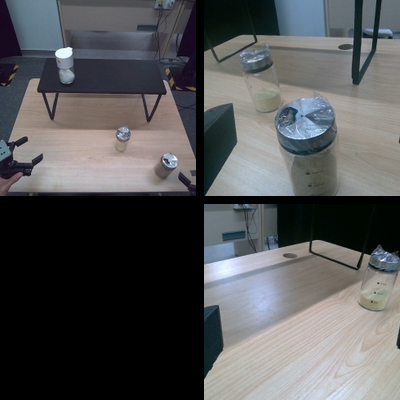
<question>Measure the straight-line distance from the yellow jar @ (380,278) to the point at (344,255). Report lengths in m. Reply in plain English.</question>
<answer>Close to 0.424 meters.</answer>
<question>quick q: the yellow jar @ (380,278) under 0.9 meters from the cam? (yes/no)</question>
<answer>yes</answer>
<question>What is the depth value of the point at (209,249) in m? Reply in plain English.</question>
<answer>2.416 meters or so.</answer>
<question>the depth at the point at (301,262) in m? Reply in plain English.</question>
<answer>Close to 0.722 meters.</answer>
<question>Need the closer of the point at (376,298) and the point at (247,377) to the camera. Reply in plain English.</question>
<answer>The point at (247,377) sits closer.</answer>
